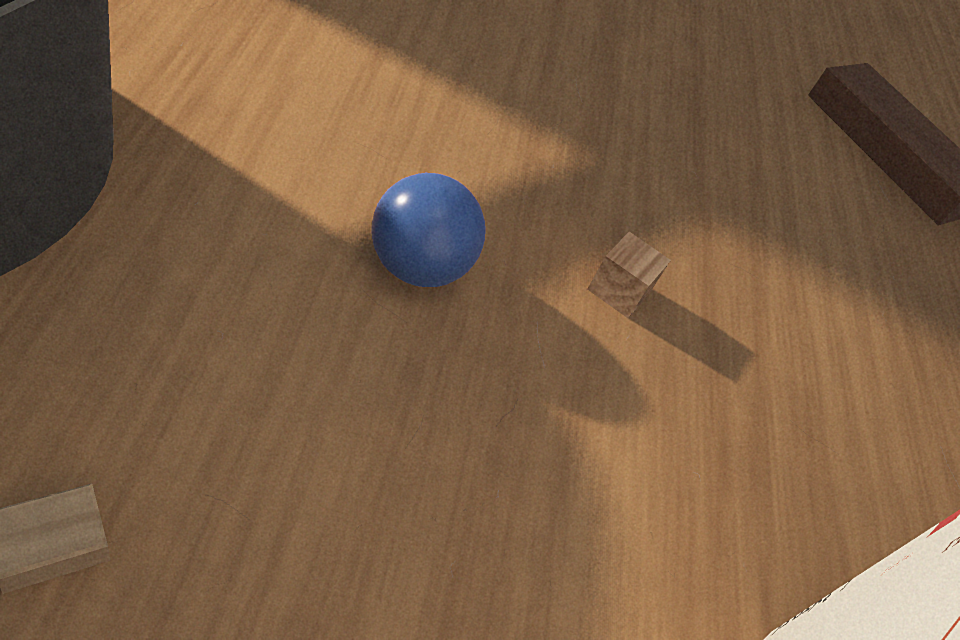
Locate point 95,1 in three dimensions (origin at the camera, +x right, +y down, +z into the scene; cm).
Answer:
(-11.9, -9.8, 26.2)

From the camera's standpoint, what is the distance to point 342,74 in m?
0.40

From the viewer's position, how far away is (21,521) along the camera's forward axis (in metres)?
0.23

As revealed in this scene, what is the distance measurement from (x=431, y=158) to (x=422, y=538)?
0.18 m

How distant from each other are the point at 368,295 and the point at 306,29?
168 millimetres

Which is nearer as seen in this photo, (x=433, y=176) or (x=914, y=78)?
(x=433, y=176)

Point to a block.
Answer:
(628, 274)

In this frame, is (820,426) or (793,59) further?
(793,59)

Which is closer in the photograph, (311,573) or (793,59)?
(311,573)

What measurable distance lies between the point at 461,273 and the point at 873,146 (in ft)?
0.96

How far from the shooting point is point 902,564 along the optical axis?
20.3cm

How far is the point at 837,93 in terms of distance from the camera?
0.49 metres

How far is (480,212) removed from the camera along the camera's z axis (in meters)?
0.31

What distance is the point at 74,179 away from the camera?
0.29 m

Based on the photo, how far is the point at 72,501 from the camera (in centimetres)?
23.2

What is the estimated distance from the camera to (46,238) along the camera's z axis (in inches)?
11.46

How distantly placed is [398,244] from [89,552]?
139 millimetres

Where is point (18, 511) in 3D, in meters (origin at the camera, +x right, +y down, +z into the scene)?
(-0.124, 0.051, 0.227)
